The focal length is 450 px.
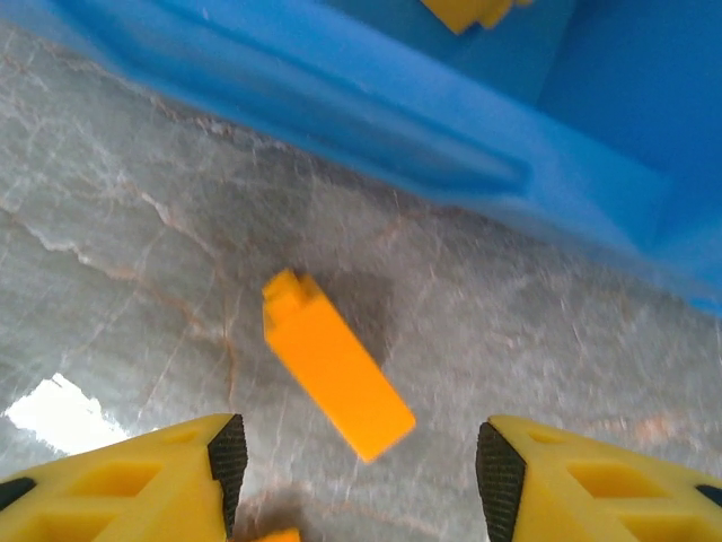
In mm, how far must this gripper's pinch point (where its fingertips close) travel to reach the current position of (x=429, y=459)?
58

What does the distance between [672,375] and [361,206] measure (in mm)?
130

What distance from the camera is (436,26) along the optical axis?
0.385 ft

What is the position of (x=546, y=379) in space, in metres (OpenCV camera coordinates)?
(0.063, 0.036, 0.146)

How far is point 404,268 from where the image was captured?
0.425 feet

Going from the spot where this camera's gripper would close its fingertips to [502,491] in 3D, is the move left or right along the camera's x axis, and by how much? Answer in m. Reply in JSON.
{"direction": "right", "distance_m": 0.025}

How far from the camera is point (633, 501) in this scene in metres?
0.059

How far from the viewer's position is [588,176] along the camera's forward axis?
0.074 meters

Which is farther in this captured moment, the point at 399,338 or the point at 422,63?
the point at 399,338

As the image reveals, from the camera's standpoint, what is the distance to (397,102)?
66 millimetres

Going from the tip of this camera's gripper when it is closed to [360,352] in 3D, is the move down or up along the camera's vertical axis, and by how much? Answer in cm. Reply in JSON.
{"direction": "up", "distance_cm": 1.7}

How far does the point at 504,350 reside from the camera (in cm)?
14.1

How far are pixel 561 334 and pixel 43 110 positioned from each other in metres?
0.158

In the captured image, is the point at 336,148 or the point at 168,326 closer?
the point at 336,148

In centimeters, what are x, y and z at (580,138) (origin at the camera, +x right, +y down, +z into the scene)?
(3.7, -2.2, 7.3)

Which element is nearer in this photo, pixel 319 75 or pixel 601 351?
pixel 319 75

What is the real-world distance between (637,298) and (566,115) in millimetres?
74

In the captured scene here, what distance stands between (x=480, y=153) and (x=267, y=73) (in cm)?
3.4

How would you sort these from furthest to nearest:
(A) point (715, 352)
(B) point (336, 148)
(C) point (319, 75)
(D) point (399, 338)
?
(A) point (715, 352) > (D) point (399, 338) > (B) point (336, 148) > (C) point (319, 75)

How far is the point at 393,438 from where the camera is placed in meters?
0.101

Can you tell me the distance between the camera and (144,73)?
3.12 inches

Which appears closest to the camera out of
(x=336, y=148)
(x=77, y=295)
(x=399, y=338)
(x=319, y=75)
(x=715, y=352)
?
(x=319, y=75)

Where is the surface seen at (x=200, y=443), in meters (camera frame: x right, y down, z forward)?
(-0.026, 0.029, 0.075)

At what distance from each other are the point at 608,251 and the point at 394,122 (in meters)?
0.051

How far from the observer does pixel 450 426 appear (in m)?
0.141

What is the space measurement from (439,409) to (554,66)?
0.106 m

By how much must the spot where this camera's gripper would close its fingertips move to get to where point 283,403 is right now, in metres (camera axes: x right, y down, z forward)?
(-0.022, 0.003, 0.034)
